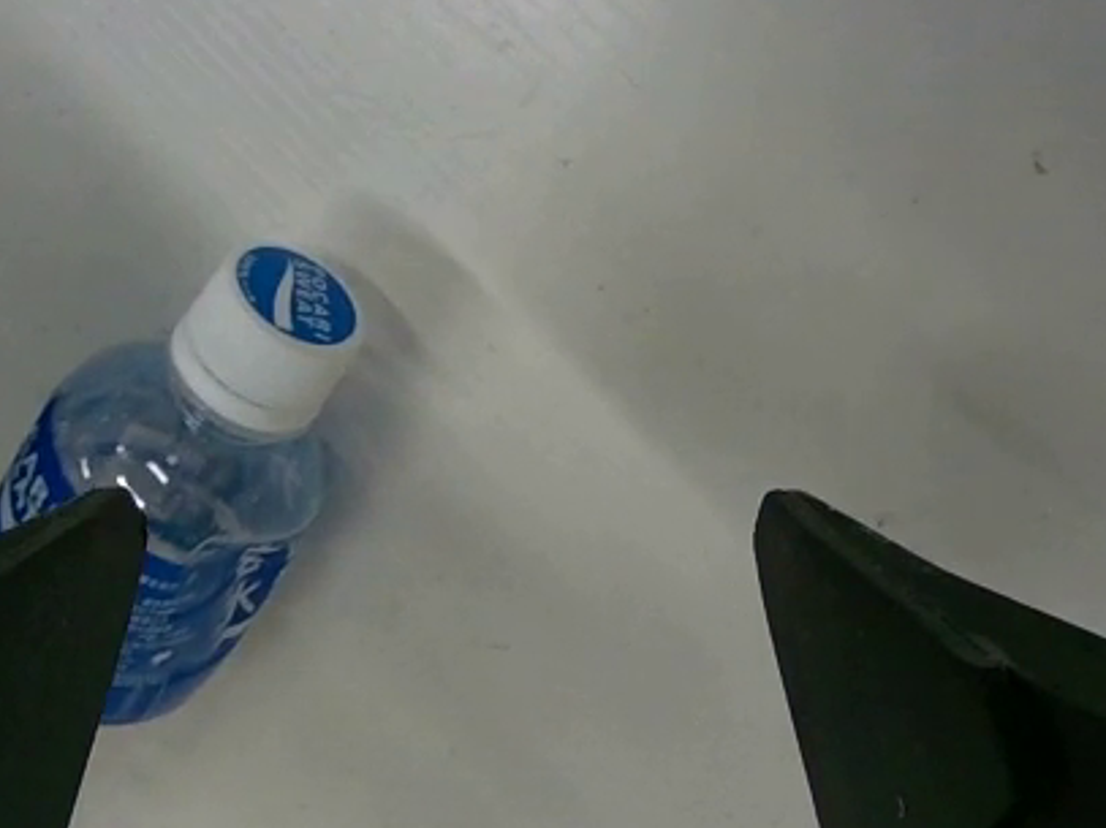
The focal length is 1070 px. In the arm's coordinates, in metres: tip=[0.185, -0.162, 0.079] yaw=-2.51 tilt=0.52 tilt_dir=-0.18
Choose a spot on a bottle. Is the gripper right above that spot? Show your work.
Bottle: pixel (191, 422)
Where the gripper would land: (607, 317)
Gap right in the picture ~ -0.068 m
Gap up in the picture ~ -0.015 m
Picture right, in the arm's axes = (cos(yaw), sin(yaw)) = (cos(-2.51), sin(-2.51)) = (-0.807, -0.590)
Picture up, in the arm's axes = (-sin(yaw), cos(yaw)) = (0.590, -0.807)
Move = gap right * picture right + gap up * picture up = -0.068 * (-0.807, -0.590) + (-0.015) * (0.590, -0.807) = (0.046, 0.052) m
New position = tip + move = (0.185, -0.162) + (0.046, 0.052) = (0.231, -0.110) m
Length of the move = sqrt(0.046**2 + 0.052**2) = 0.069 m
Lined up (within 0.02 m)? 0.069 >= 0.02, so no
